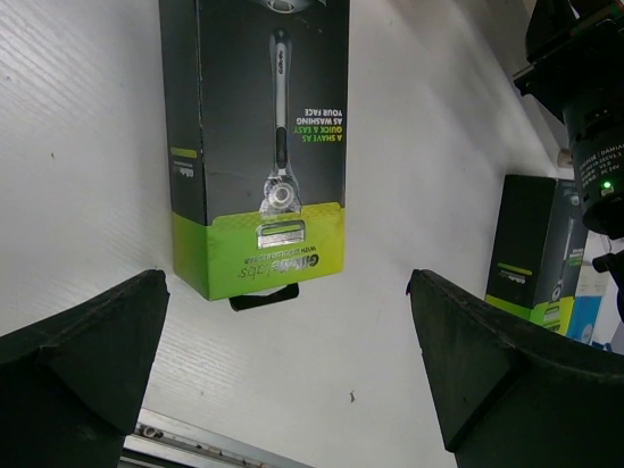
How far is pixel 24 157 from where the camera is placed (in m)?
0.225

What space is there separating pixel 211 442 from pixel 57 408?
275 mm

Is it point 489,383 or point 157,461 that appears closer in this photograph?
point 489,383

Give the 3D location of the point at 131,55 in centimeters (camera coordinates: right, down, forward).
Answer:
(-10.1, -10.0, 24.4)

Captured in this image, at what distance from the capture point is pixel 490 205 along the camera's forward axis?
1.558 feet

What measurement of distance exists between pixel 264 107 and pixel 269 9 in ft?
0.162

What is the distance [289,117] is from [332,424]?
0.284m

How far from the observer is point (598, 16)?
27.9 cm

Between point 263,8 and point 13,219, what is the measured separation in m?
0.170

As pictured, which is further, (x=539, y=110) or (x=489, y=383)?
(x=539, y=110)

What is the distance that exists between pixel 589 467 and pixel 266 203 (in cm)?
20.5

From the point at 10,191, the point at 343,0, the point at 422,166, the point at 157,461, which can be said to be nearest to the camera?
the point at 10,191

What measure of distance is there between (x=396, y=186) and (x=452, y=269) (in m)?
0.128

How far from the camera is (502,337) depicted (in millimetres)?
87

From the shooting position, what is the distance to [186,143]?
237 millimetres

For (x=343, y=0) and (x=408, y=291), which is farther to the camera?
(x=408, y=291)

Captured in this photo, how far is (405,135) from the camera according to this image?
38.1 cm

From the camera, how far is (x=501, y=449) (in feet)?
0.279

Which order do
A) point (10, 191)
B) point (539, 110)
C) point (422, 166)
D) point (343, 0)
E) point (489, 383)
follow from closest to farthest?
point (489, 383) → point (10, 191) → point (343, 0) → point (422, 166) → point (539, 110)

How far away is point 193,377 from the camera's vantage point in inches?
12.17

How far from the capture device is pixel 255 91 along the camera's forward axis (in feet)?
0.763

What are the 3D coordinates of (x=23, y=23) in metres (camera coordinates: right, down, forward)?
(-0.142, -0.103, 0.213)

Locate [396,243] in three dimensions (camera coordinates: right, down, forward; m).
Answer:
(0.075, 0.009, 0.402)
